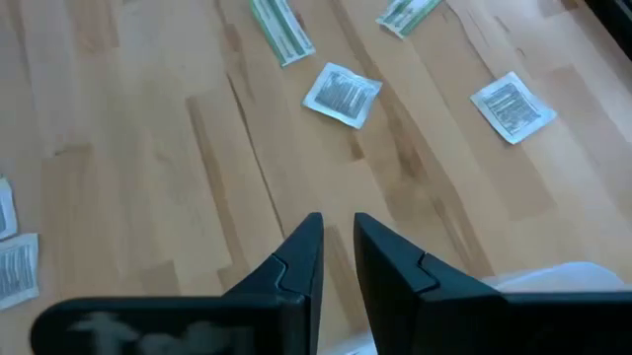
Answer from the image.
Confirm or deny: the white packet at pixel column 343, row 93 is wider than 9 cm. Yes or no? no
